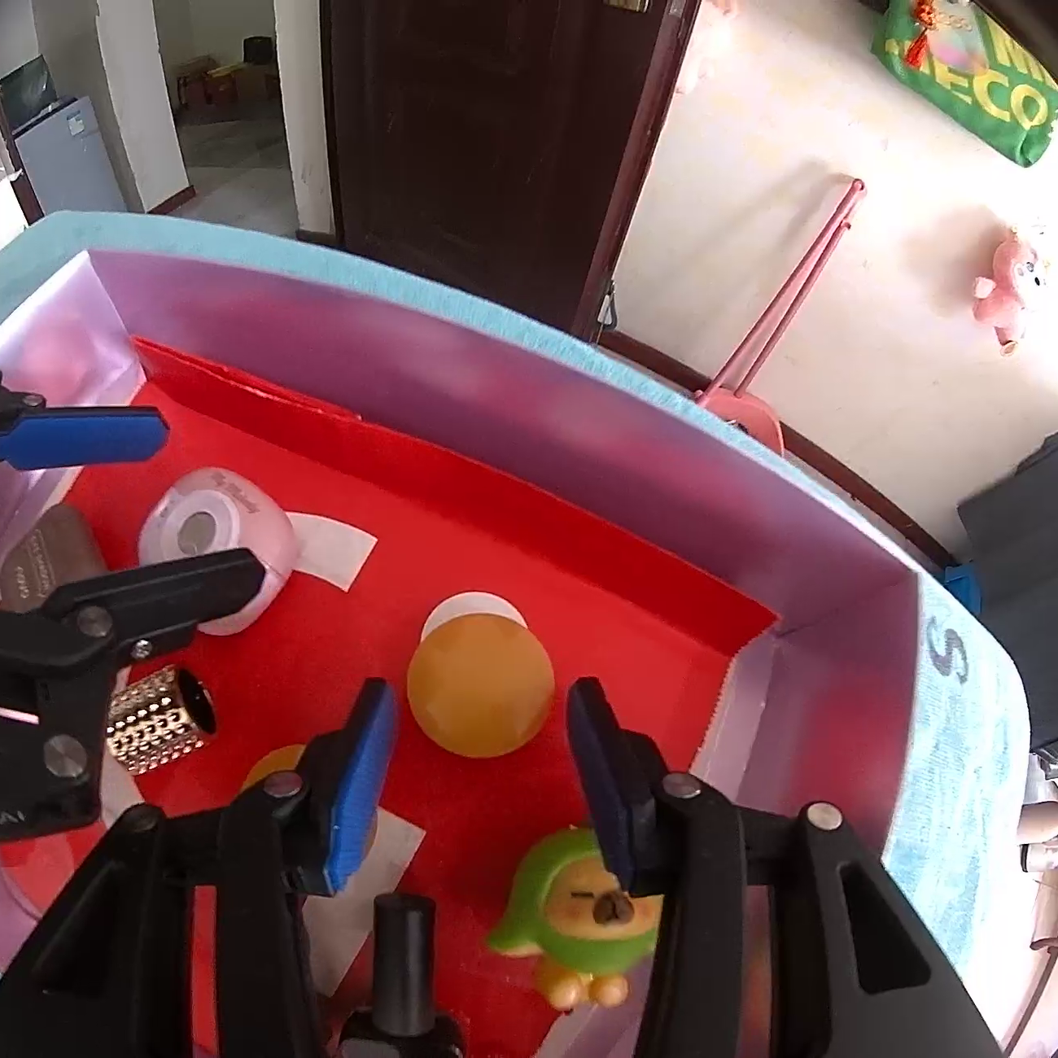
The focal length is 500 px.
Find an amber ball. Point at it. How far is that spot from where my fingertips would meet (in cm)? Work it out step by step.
Where the fingertips would meet: pixel (483, 701), depth: about 12.9 cm
Amber ball: pixel (480, 686), depth: about 12.2 cm
Forward = object depth - fingertip depth = 12.2 - 12.9 = -0.7 cm
Right of the fingertips: about -0.1 cm
Down from the fingertips: about -0.6 cm
Straight-line distance = sqrt(forward^2 + right^2 + down^2) = sqrt((-0.7)^2 + (-0.1)^2 + (-0.6)^2) = 0.9 cm
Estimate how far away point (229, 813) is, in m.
0.07
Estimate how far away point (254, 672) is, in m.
0.14
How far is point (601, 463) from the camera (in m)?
0.12
